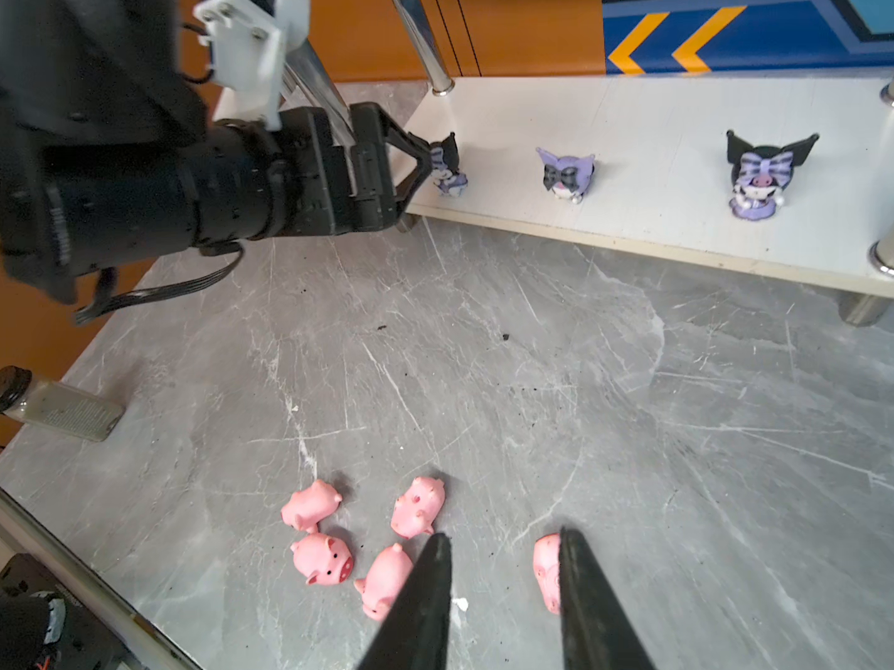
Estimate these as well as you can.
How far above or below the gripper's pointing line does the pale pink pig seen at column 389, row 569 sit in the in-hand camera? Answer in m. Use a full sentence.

From the hand camera's perspective, the pale pink pig seen at column 389, row 569 is offset from the gripper centerline by 0.215 m down.

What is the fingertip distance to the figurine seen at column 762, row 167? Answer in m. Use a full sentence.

The figurine seen at column 762, row 167 is located 0.291 m from the end effector's fingertips.

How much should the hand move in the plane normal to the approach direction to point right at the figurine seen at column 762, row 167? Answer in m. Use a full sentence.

The sideways and vertical offset from the gripper's axis to the figurine seen at column 762, row 167 is 0.177 m right and 0.040 m up.

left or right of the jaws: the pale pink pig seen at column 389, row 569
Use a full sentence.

Relative to the gripper, the pale pink pig seen at column 389, row 569 is on the left.

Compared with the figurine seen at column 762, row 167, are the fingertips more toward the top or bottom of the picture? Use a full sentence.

The fingertips are nearer the bottom of the picture than the figurine seen at column 762, row 167.

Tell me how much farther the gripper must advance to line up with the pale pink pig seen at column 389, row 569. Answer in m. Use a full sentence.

The approach-axis offset between the TCP and the pale pink pig seen at column 389, row 569 is 0.138 m.

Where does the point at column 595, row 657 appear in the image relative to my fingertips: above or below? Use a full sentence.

In the image, the point at column 595, row 657 is below the fingertips.

